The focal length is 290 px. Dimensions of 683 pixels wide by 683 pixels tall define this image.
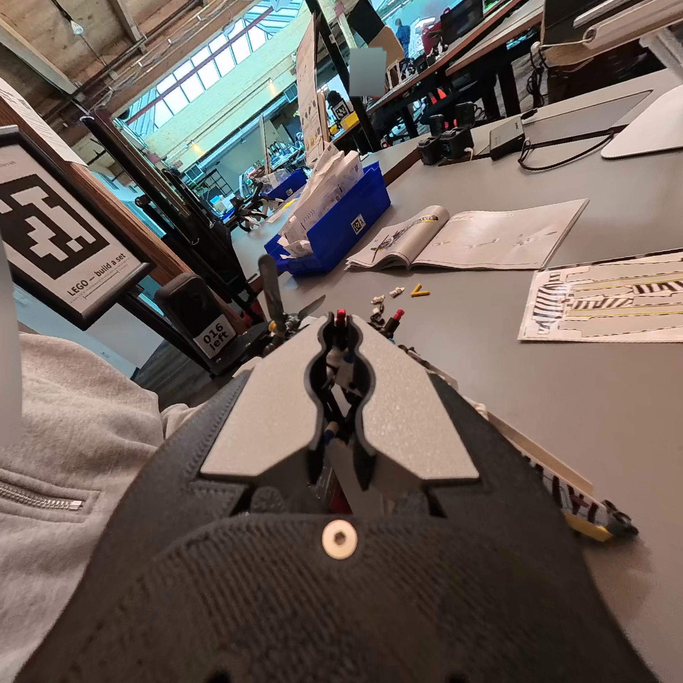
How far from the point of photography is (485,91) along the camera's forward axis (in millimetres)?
2172

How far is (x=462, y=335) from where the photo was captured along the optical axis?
31.0 centimetres

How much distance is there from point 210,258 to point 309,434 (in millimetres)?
2478

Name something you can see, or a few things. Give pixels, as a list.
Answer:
- desk (517,425)

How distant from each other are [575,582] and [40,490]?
0.32m

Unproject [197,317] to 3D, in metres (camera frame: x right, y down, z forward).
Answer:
(-0.138, -0.023, 0.274)

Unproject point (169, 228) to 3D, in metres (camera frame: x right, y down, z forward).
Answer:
(-0.505, -0.332, 0.843)

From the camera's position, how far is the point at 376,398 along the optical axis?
85 mm

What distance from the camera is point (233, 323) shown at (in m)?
1.93

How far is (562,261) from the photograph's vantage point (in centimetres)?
30.4

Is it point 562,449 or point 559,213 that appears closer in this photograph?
point 562,449

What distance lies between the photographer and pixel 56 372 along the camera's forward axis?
0.29m

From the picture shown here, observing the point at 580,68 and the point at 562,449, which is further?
the point at 580,68

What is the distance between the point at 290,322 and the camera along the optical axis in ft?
0.62

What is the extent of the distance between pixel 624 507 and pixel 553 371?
0.329ft

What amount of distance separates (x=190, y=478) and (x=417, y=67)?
9.554 feet

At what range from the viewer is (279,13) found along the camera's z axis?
4965 millimetres

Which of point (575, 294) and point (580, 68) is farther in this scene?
point (580, 68)
